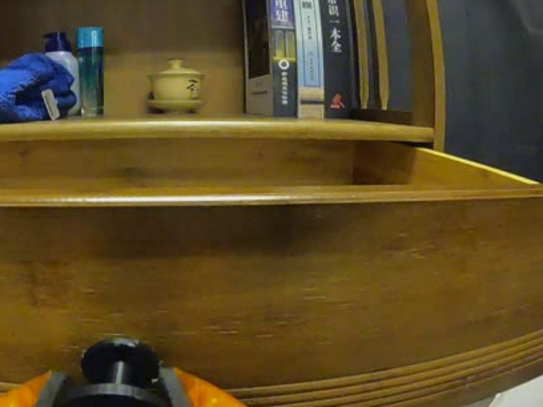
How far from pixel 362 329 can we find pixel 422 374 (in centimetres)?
5.1

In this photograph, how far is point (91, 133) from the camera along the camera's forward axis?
33.2cm

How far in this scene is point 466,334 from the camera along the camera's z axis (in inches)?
7.05

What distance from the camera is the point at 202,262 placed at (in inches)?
5.28

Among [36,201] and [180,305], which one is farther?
[180,305]

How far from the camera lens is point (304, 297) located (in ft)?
0.485

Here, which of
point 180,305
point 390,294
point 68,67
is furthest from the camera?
point 68,67

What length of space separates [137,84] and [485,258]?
25.85 inches

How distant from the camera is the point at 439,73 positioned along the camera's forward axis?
15.62 inches

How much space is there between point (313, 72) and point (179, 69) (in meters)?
0.207

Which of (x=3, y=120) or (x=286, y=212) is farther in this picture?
(x=3, y=120)

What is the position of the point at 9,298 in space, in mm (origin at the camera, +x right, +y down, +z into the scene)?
(-82, 37, 119)

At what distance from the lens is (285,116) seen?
56.0 centimetres

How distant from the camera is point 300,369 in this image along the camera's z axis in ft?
0.513

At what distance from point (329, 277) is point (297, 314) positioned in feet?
0.060

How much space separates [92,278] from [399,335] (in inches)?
4.82

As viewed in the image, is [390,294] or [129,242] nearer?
[129,242]

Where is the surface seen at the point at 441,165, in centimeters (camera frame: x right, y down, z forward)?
(15.0, -3.5, 35.5)

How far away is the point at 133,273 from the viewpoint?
129 millimetres

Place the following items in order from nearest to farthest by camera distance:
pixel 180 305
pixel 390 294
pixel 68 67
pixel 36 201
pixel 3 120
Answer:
pixel 36 201, pixel 180 305, pixel 390 294, pixel 3 120, pixel 68 67

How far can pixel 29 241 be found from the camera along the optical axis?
0.117m

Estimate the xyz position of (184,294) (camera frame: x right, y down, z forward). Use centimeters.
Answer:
(-2.7, 3.4, 13.5)

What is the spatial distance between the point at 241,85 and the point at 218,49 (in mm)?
81
